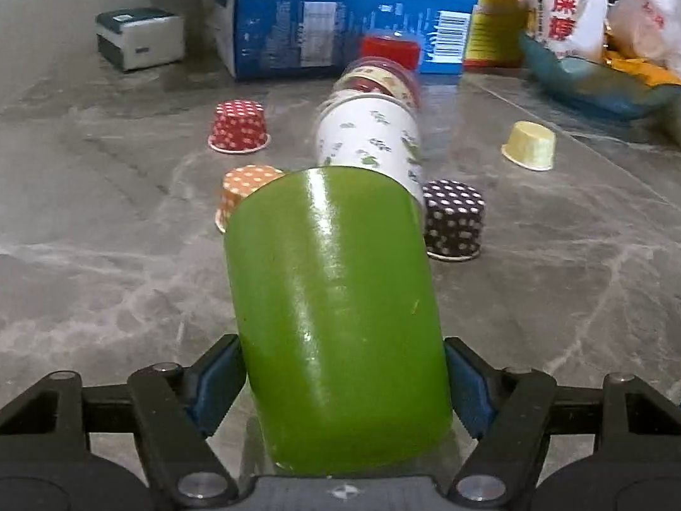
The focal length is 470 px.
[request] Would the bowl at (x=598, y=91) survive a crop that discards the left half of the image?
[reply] yes
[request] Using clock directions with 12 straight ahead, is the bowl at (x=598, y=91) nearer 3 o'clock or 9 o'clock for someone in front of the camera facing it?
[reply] 9 o'clock
